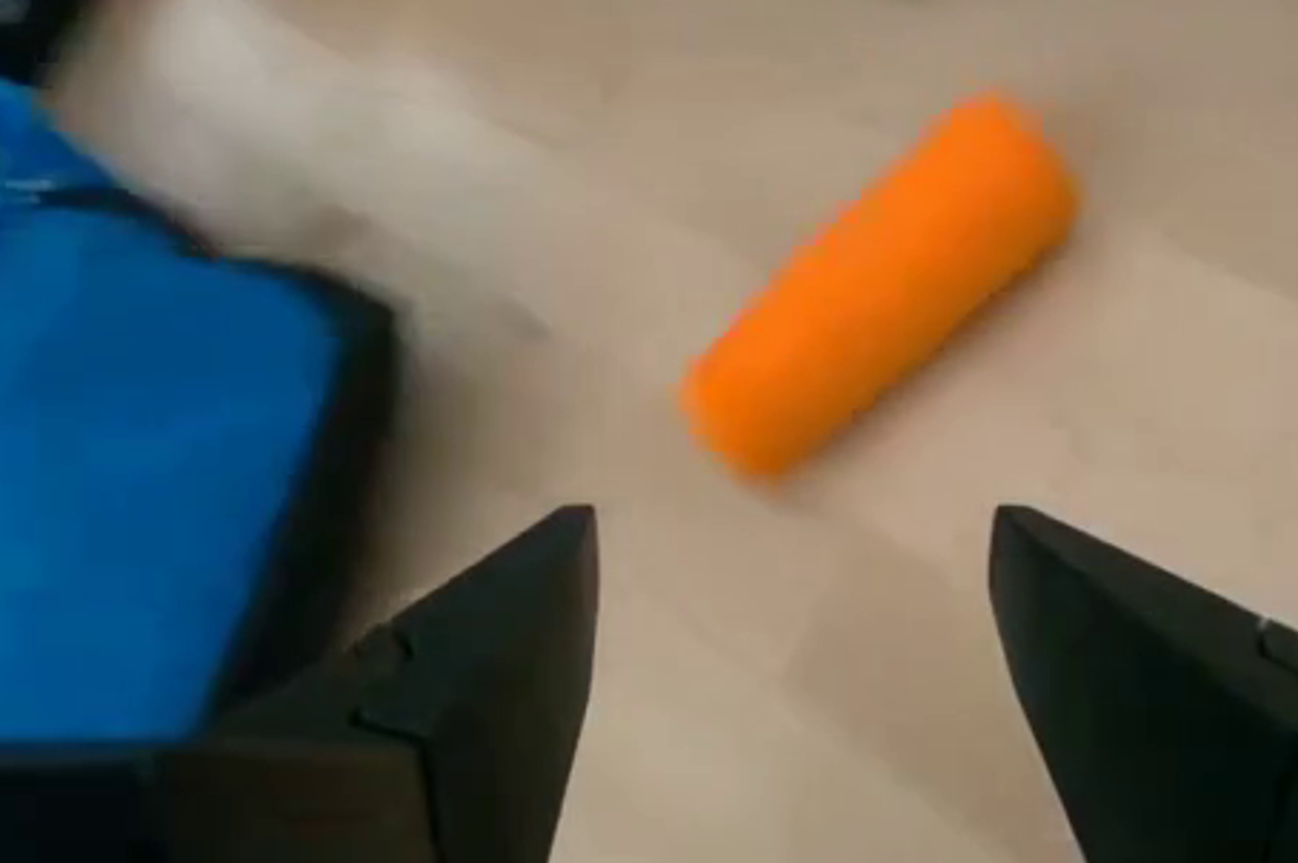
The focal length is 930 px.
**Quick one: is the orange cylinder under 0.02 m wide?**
Nope

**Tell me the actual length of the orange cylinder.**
Roughly 0.10 m

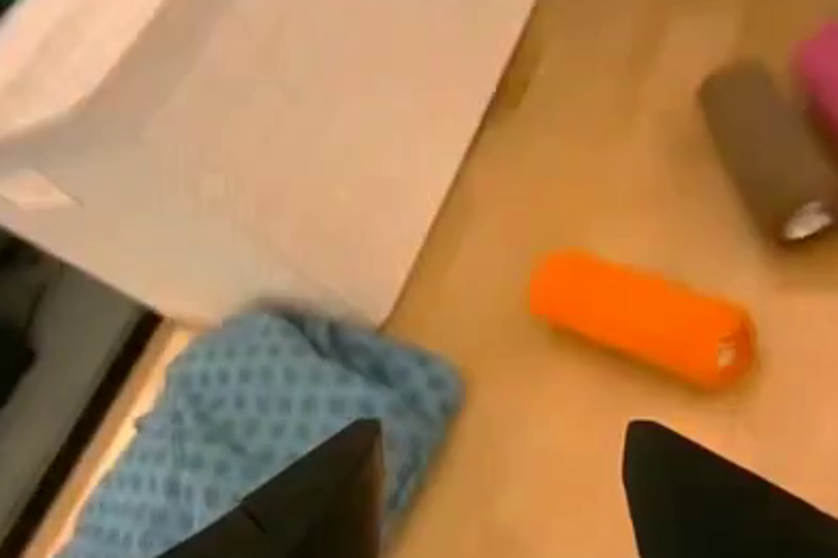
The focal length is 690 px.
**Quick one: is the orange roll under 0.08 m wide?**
Yep

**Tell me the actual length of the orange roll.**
Roughly 0.11 m

